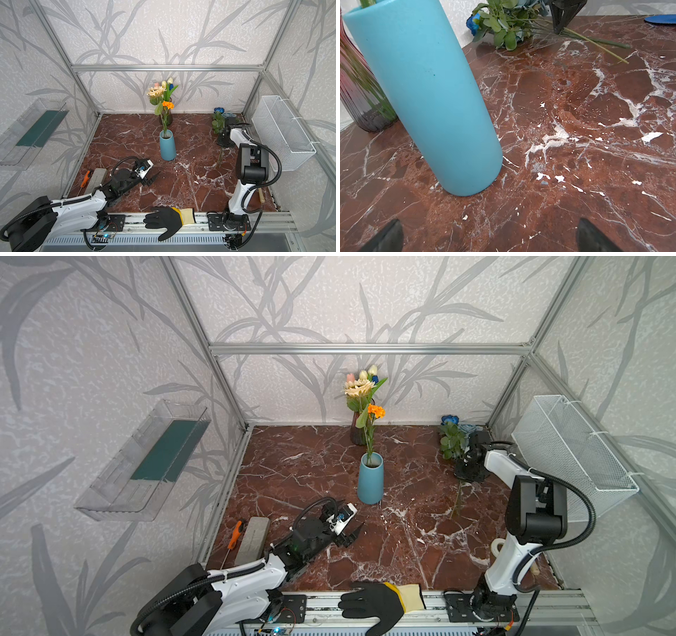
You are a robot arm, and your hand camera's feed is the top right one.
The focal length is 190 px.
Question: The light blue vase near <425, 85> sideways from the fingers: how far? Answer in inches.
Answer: Left by 2.1 inches

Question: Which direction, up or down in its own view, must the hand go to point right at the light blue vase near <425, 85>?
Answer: Up

